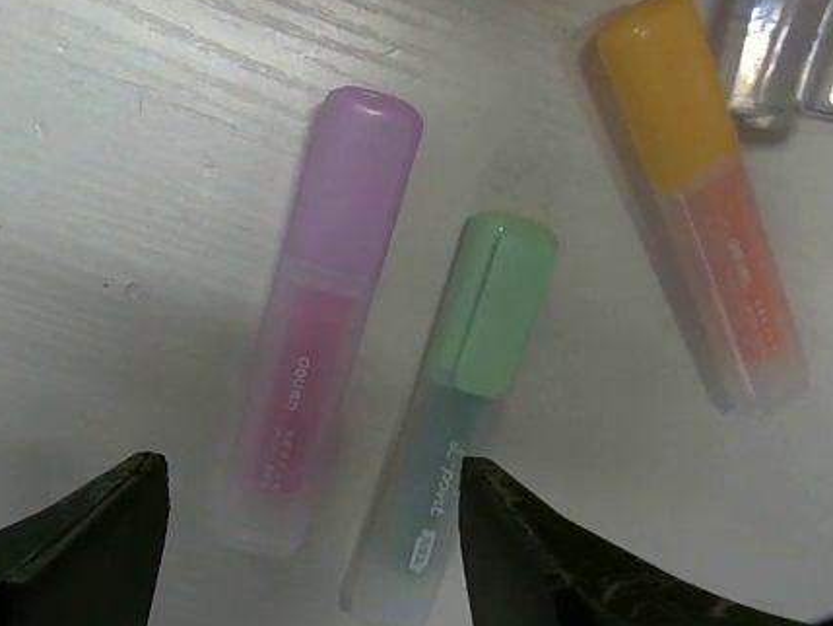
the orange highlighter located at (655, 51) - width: 1 in.
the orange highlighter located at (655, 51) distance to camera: 7 in.
